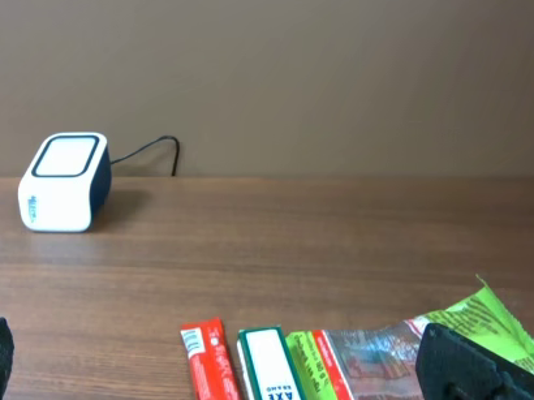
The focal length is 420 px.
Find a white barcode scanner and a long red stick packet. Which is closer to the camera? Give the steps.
White barcode scanner: pixel (67, 180), depth ≈ 49.5 cm
Long red stick packet: pixel (202, 334), depth ≈ 34.1 cm
Depths: 34.1 < 49.5
Closer to the camera: long red stick packet
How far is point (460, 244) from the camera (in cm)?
45.0
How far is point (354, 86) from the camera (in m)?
0.568
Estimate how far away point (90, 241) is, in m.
0.488
